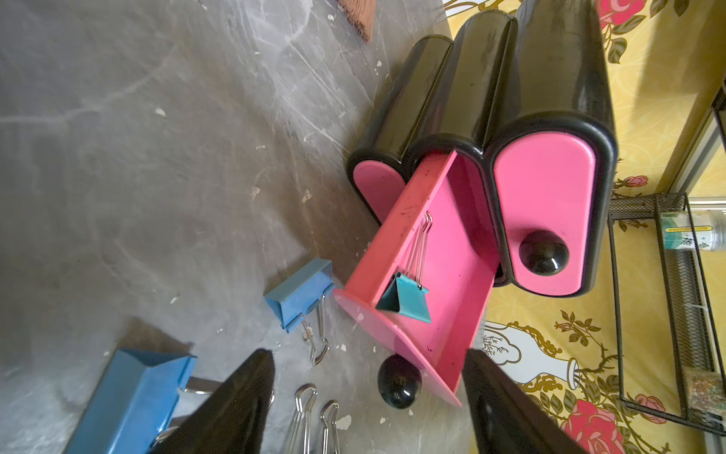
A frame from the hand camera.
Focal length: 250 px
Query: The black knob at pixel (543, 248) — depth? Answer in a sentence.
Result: The black knob at pixel (543, 248) appears at a camera distance of 7.1 inches.
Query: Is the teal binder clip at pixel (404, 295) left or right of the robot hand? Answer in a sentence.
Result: Compared with the jaws, the teal binder clip at pixel (404, 295) is off to the right.
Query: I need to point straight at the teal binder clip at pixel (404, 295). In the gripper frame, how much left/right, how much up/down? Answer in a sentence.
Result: To center the teal binder clip at pixel (404, 295) on the tool axis, the gripper moves 1.2 inches right and 1.7 inches down.
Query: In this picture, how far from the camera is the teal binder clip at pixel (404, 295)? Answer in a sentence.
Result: In camera coordinates, the teal binder clip at pixel (404, 295) has a depth of 7.4 inches.
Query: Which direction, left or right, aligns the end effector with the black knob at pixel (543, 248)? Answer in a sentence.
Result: In the photo, the black knob at pixel (543, 248) is found to the right of the gripper.
